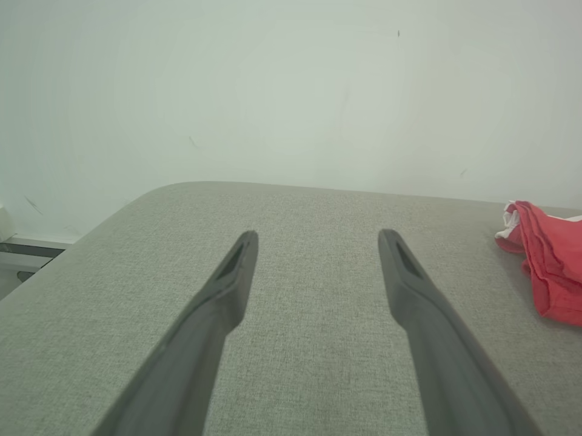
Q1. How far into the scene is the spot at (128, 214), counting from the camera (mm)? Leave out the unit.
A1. 423

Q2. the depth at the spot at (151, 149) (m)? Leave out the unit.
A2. 0.679

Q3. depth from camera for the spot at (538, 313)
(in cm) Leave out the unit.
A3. 23.5

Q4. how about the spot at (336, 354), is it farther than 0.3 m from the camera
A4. no

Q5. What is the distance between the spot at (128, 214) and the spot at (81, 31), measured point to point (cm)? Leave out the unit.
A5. 43.2

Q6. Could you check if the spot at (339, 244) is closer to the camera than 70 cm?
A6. yes

